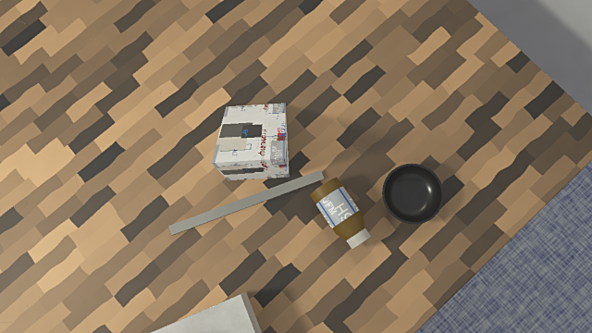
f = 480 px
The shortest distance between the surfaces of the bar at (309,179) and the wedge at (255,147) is 0.006 meters.
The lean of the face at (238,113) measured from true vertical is 41°.
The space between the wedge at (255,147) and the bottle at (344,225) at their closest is 0.040 meters.
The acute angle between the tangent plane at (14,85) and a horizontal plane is 0°.
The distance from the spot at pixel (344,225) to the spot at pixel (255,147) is 0.153 meters.
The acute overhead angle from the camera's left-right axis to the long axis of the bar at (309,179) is 20°.
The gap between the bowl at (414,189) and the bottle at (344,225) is 0.033 meters.
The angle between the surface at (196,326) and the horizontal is 0°.
